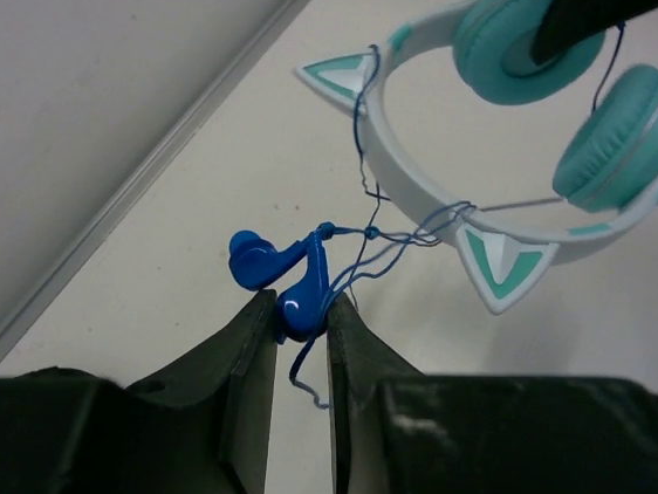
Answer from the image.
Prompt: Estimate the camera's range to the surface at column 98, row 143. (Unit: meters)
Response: 0.619 m.

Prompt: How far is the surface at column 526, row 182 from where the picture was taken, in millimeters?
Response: 545 mm.

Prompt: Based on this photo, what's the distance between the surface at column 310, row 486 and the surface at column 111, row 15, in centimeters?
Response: 59.5 cm.

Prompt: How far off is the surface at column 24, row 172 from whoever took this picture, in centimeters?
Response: 54.6 cm.

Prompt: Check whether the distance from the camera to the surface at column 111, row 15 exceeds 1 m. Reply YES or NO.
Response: NO.

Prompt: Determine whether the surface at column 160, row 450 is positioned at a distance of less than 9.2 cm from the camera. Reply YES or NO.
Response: YES.

